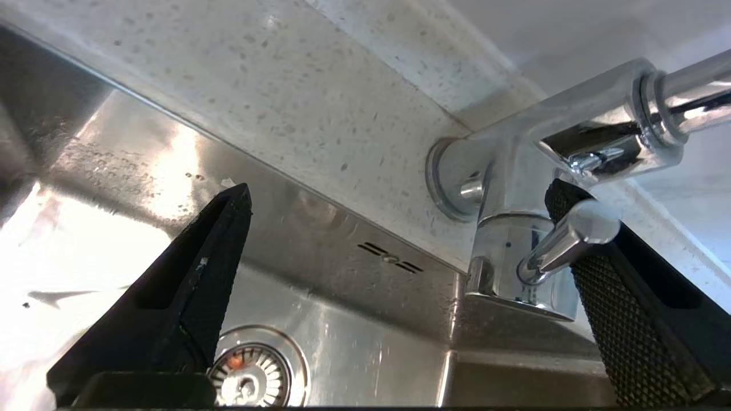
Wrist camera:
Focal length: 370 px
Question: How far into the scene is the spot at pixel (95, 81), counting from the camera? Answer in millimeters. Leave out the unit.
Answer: 158

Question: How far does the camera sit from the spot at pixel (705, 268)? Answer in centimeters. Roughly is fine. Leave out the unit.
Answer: 36

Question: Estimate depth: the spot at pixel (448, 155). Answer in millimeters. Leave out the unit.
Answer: 233

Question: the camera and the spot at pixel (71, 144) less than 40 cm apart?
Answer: yep

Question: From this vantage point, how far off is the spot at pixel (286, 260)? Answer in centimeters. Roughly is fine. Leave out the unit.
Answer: 33

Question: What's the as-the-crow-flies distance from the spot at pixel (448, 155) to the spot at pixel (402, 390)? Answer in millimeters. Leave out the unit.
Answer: 323

